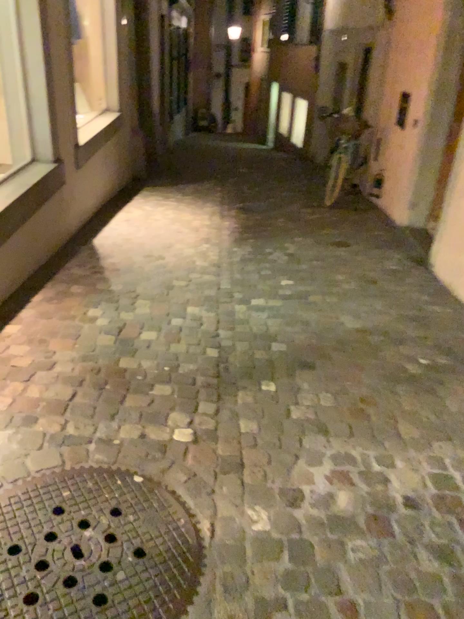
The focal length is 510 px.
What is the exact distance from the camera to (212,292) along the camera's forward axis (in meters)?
3.44

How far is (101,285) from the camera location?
3307 millimetres

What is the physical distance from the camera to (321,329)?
2.99 meters

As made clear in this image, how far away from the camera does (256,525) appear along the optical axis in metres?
1.60

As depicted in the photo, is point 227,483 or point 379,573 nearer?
point 379,573

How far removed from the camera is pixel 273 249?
453 cm

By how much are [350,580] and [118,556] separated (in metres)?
0.66

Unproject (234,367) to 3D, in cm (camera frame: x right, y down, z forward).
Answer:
(2, 32, 252)

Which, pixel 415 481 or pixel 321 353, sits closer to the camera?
pixel 415 481

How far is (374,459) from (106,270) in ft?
7.59

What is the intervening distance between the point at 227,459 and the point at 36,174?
250cm

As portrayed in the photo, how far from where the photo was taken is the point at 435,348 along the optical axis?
111 inches

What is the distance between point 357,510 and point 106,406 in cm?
105

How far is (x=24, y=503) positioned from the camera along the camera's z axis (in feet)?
5.25

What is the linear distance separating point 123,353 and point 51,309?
63 centimetres

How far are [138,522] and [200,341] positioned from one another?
1.27 meters

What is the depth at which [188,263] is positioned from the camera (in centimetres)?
397

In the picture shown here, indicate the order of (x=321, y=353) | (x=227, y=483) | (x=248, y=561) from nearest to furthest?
1. (x=248, y=561)
2. (x=227, y=483)
3. (x=321, y=353)

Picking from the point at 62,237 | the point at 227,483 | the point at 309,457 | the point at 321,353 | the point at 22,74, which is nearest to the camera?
the point at 227,483

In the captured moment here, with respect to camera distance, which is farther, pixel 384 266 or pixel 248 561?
pixel 384 266

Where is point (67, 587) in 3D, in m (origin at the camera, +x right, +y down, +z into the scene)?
(-0.43, 0.75, 1.35)

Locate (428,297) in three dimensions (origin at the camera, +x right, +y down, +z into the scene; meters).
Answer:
(1.36, -0.04, 3.55)

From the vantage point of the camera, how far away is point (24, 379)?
220 cm
